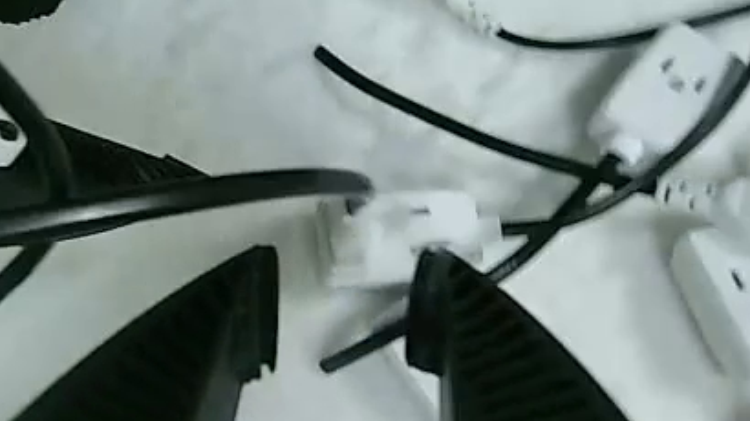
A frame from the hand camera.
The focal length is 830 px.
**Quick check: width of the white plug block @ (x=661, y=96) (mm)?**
26 millimeters

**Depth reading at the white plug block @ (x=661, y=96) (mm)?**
263 millimeters

